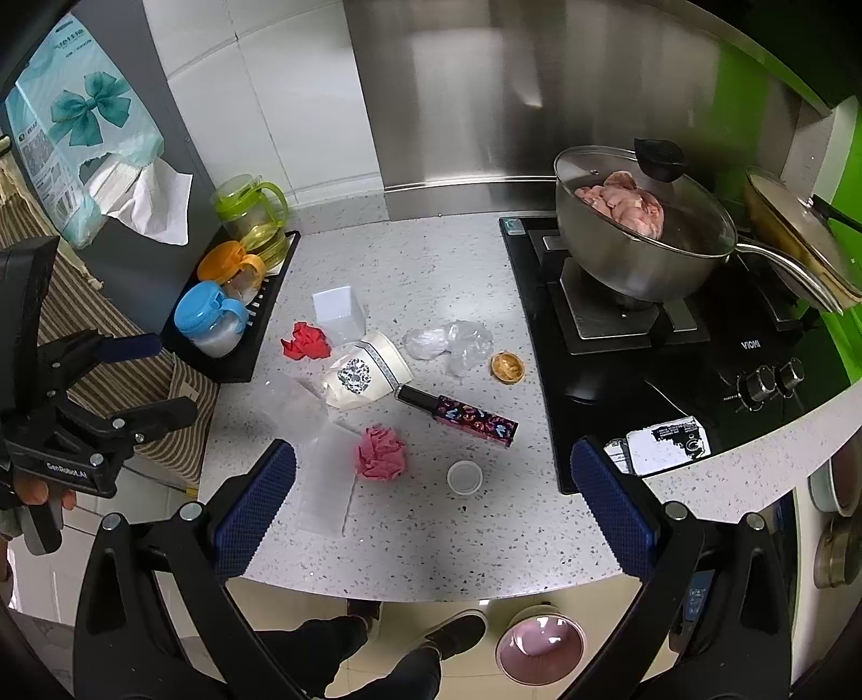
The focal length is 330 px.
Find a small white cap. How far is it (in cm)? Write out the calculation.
Location: (465, 475)
Edges: (446, 478), (482, 478)
Apparent size = 482 - 446 = 36 px
Physical size ≈ 3.3 cm
Depth = focal length · physical size / apparent size = 330 · 3.3 / 36 = 30.2 cm
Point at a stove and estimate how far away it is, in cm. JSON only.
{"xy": [620, 338], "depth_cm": 34.5}
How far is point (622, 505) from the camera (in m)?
0.071
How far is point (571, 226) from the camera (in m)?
0.302
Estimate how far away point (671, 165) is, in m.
0.222
